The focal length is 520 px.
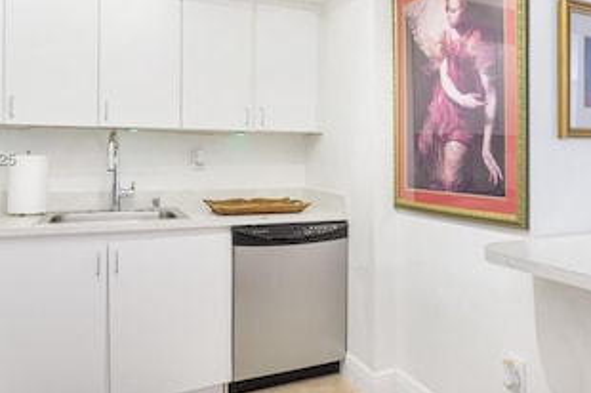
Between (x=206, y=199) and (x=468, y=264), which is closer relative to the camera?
(x=468, y=264)

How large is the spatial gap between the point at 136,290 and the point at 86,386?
445mm

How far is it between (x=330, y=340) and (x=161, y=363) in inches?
33.6

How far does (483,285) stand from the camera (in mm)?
2059

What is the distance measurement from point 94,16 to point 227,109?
2.65 ft

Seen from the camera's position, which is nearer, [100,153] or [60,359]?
[60,359]

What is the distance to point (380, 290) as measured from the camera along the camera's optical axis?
2689 mm

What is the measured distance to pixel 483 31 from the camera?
6.53ft

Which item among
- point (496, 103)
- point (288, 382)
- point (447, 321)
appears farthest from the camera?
point (288, 382)

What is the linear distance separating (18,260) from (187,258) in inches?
26.8

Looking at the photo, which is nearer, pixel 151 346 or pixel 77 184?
pixel 151 346

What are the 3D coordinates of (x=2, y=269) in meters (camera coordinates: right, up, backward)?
(-1.18, -0.29, -2.43)

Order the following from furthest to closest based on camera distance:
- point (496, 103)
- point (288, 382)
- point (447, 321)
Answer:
point (288, 382) > point (447, 321) > point (496, 103)

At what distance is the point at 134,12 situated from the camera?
2886 millimetres

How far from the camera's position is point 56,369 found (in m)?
2.53

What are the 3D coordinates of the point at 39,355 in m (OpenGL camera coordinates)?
(-1.06, -0.67, -2.50)

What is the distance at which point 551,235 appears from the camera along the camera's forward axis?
1.81 m

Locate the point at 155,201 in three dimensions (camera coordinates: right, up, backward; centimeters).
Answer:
(-79, -2, -325)

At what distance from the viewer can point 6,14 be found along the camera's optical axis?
106 inches

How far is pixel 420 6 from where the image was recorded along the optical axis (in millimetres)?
2367

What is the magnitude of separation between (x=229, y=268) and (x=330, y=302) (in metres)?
0.58

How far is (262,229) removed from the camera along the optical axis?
277 centimetres

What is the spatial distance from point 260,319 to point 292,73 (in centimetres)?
144
